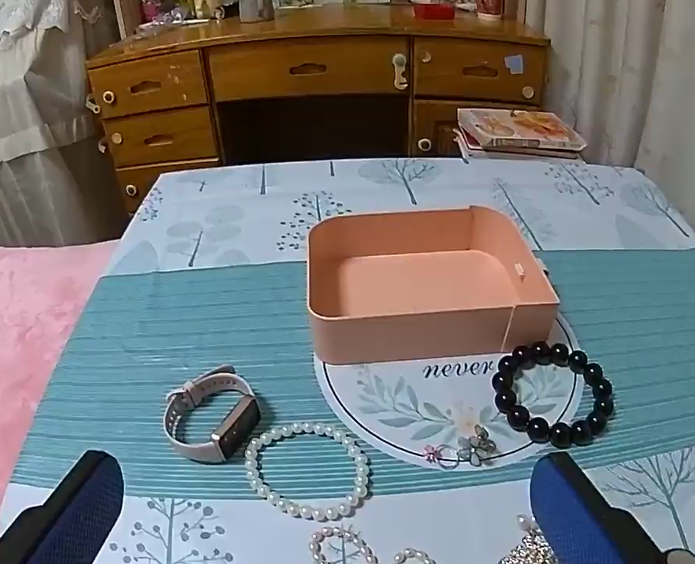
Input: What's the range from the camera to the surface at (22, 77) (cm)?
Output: 98.3 centimeters from the camera.
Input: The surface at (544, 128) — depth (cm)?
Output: Estimated at 96.3 centimeters.
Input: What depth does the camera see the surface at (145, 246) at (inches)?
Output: 18.8 inches from the camera.
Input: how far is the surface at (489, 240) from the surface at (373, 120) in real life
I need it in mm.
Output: Roughly 1175 millimeters in a straight line.
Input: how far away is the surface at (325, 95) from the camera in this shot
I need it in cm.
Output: Maybe 114.7 centimeters.
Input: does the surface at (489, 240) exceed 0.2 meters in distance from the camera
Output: Yes
